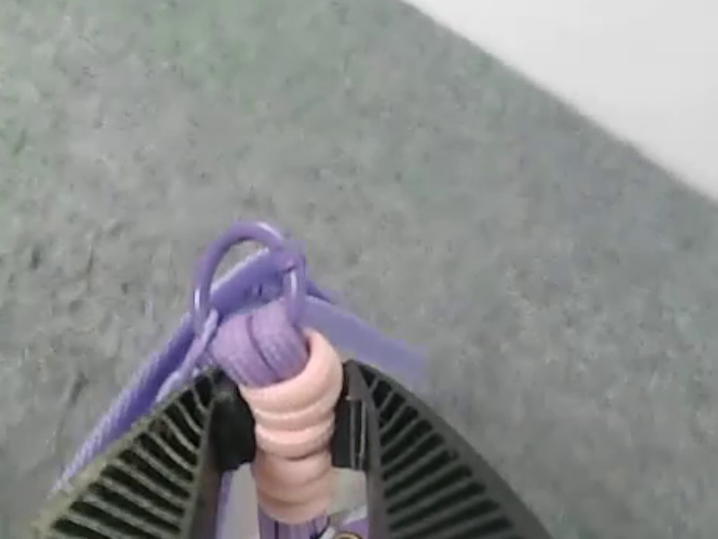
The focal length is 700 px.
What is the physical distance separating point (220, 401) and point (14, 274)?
0.30 meters

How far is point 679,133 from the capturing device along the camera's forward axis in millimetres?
499

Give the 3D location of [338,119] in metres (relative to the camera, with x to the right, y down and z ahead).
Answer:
(-0.014, -0.103, 0.478)

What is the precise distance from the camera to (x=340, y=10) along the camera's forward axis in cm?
53.3

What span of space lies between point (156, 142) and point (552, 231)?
0.862ft

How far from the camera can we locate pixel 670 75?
47.5cm

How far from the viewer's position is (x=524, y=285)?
444 millimetres

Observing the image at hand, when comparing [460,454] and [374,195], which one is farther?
[374,195]

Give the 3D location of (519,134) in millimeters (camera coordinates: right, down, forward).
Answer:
(116, -98, 510)

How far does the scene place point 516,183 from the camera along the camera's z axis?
486mm

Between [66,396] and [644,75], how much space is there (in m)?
0.41

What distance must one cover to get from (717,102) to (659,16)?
7.0cm

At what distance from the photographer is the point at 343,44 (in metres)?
0.52

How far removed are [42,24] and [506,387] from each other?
0.38 metres

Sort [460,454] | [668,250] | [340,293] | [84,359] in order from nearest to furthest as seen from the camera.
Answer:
[460,454]
[84,359]
[340,293]
[668,250]

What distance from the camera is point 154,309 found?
38.0cm

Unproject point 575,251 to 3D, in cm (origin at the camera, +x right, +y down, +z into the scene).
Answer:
(14.3, -1.2, 46.6)

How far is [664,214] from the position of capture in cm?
50.1

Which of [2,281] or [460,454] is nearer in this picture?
[460,454]

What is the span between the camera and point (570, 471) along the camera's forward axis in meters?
0.39

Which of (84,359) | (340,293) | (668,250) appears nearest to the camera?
(84,359)

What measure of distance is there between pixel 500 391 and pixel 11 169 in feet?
1.01

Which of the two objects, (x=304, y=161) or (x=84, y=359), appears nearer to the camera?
(x=84, y=359)
